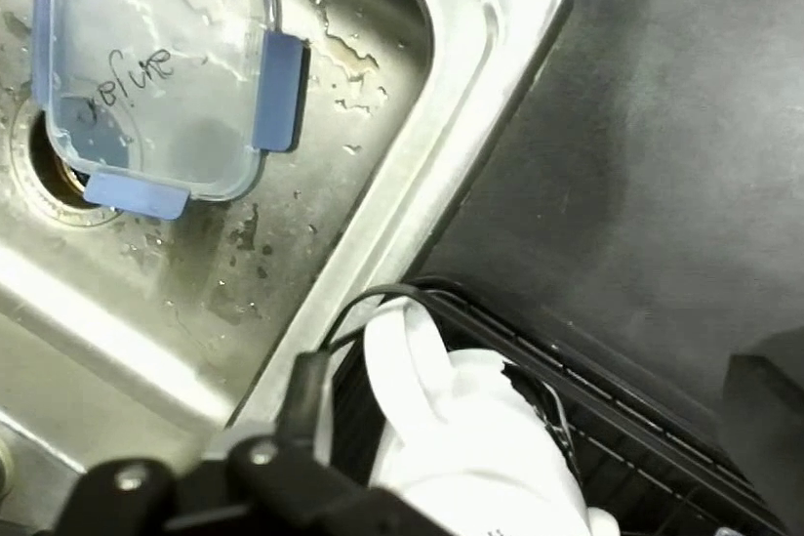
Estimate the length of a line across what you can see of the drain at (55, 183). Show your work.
Physical size ≈ 9.5 cm
Edge pixels: (13, 127), (87, 225)
Size in pixels = √((87 − 13)² + (225 − 127)²) = 123 px
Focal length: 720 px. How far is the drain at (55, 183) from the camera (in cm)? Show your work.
Depth = focal length × physical size / size in pixels = 720 × 9.5 / 123 = 55.6 cm
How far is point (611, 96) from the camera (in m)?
0.350
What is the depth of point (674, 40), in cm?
33.9
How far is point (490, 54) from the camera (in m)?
0.349
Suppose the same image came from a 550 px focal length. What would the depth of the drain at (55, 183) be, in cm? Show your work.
Depth = focal length × physical size / size in pixels = 550 × 9.5 / 123 = 42.5 cm
